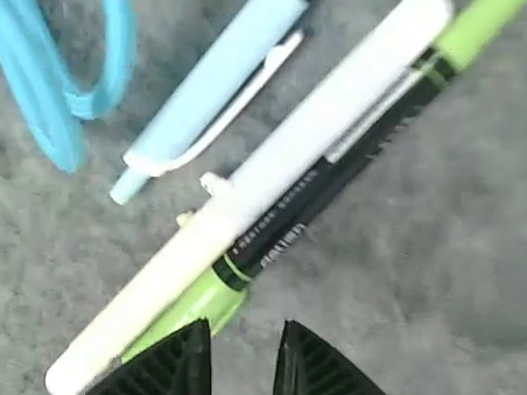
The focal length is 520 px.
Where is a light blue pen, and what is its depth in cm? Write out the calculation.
Pixel: (222, 86)
Edges: (195, 66), (243, 106)
Size in pixels = √((243 − 195)² + (106 − 66)²) = 62 px
True size ≈ 1.5 cm
Distance = focal length × true size / size in pixels = 520 × 1.5 / 62 = 12.6 cm
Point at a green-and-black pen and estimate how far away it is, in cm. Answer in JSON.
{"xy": [372, 120], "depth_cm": 12.4}
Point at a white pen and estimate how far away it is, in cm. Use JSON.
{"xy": [267, 180], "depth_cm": 12.8}
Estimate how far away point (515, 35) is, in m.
0.126
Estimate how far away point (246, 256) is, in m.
0.134
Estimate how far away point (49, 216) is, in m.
0.140
